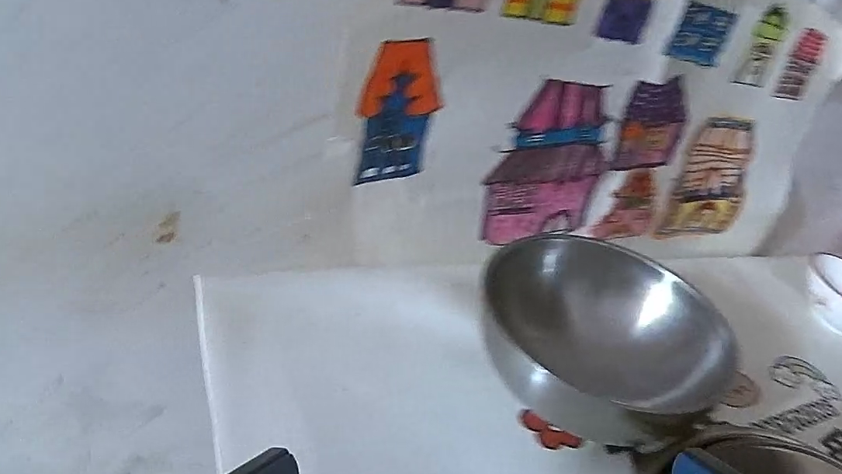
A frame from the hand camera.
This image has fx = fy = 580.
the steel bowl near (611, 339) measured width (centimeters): 11.7
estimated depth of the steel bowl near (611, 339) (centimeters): 28.3
